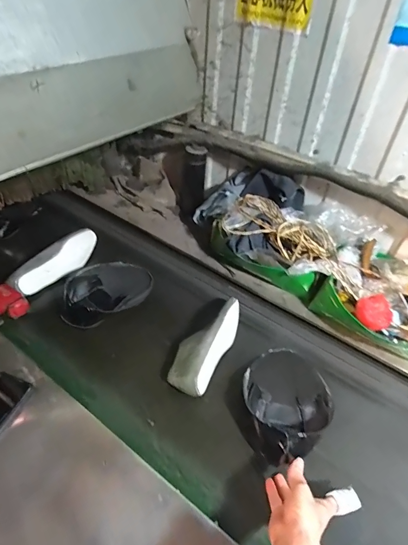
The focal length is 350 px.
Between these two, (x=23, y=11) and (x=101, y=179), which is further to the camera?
(x=101, y=179)

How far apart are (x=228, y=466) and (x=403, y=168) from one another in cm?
69.9

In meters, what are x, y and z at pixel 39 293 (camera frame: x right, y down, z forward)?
(-0.437, 0.056, 0.918)

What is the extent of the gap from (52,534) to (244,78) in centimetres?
98.5

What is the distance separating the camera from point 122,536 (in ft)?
1.70

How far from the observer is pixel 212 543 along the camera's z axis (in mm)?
491

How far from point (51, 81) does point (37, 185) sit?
2.314 feet

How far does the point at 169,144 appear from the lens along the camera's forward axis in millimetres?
1130

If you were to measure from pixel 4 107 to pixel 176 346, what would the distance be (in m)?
0.53

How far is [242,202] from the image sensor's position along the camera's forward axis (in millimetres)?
933

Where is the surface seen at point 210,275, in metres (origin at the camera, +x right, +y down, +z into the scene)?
(0.018, 0.007, 1.009)

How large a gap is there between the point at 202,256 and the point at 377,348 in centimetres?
52.7

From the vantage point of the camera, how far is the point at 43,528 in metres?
0.53

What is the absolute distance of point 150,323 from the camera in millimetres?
851

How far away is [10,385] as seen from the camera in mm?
684

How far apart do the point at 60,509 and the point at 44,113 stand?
0.62 meters

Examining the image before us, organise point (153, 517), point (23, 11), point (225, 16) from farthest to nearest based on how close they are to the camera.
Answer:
1. point (225, 16)
2. point (153, 517)
3. point (23, 11)

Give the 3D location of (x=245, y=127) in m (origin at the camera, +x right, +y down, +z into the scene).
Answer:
(0.110, -0.390, 0.928)

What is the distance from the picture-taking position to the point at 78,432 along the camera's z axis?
1.944 feet

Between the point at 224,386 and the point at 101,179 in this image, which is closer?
the point at 224,386

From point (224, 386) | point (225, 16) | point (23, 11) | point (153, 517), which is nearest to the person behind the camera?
point (23, 11)

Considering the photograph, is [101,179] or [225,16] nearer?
[225,16]

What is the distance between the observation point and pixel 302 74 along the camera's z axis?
0.76 metres
